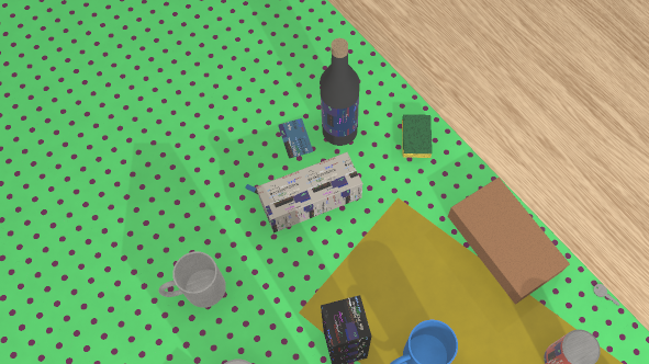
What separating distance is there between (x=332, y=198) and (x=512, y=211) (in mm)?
358

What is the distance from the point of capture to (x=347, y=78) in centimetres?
123.7

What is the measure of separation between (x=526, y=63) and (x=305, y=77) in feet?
3.996

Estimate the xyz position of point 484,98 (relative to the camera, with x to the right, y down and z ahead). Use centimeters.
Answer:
(57.0, -29.9, 235.9)

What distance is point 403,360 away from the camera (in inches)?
44.93

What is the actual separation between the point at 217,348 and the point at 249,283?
136mm

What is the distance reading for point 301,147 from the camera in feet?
4.692

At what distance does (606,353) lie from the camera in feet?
4.038

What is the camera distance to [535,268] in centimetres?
125.4

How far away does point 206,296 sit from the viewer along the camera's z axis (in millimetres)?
1233

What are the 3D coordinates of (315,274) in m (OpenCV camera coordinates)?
(-0.017, 0.182, 1.312)

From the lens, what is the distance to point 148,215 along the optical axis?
1373 mm

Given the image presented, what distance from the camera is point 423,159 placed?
1413 millimetres

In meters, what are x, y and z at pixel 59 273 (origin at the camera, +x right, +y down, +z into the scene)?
(-0.510, 0.178, 1.326)

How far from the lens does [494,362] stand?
123.0 cm
